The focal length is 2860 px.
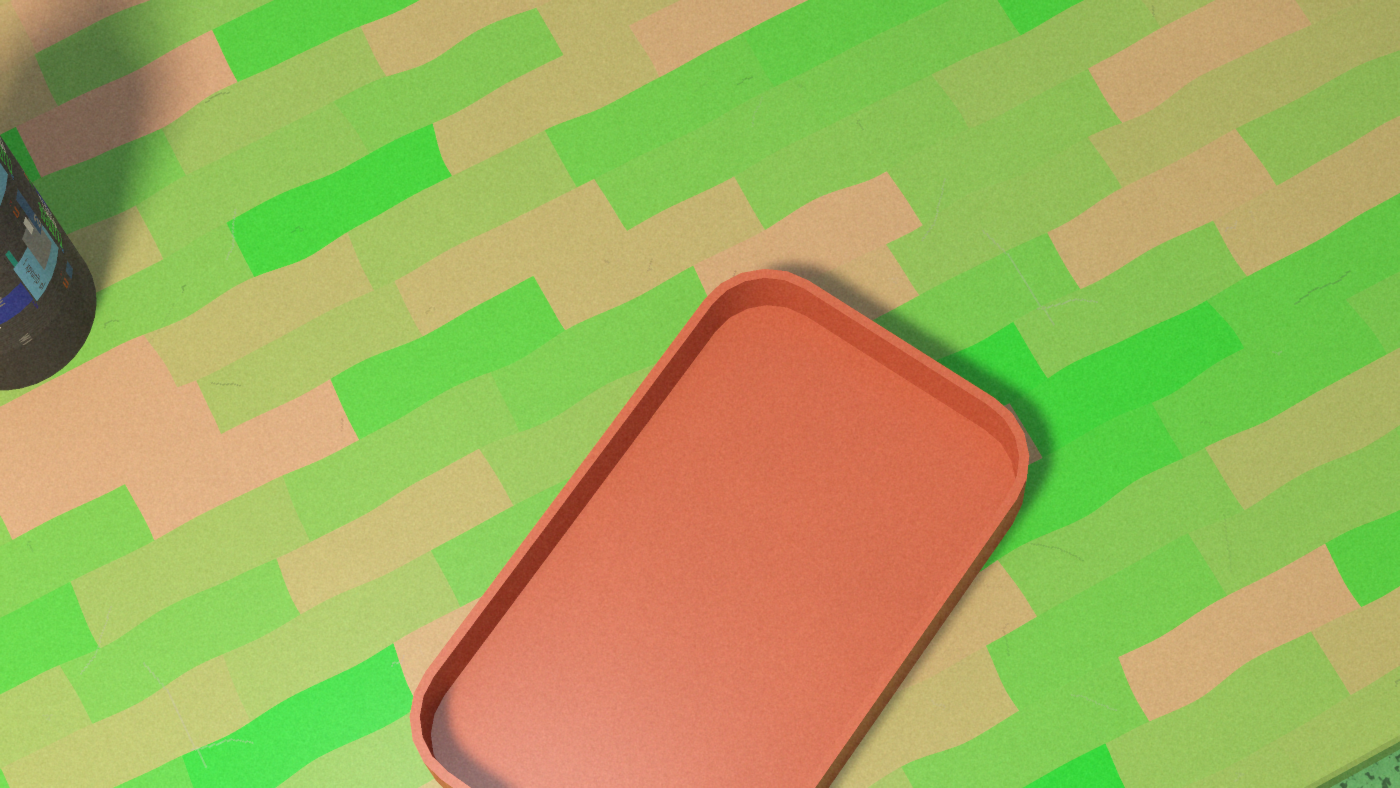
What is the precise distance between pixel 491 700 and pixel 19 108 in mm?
351

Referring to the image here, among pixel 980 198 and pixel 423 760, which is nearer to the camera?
pixel 423 760

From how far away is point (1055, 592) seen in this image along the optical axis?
117.9 centimetres

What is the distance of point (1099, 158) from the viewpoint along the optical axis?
1.243 metres

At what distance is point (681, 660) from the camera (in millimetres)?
1175

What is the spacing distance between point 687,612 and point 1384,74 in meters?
0.387

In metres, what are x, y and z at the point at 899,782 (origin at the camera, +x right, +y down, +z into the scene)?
(0.081, 0.157, 1.156)

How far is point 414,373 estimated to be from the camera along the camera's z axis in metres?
1.227

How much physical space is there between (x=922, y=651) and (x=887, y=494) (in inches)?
2.71

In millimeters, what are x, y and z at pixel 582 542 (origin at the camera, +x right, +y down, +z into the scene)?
(-49, 62, 1194)

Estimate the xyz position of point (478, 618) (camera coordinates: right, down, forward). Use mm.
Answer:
(-89, 91, 1154)

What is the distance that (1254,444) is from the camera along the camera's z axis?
119.6 centimetres

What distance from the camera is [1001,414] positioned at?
117.0cm

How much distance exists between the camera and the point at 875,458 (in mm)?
1200

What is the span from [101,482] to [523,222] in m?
0.212

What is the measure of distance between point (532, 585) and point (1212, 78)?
371 millimetres

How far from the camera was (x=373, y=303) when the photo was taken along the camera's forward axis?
1.239 metres

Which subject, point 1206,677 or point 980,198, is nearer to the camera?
point 1206,677

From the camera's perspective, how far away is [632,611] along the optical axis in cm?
118.3

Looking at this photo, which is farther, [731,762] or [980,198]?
[980,198]

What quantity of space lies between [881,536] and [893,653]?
1.97 inches
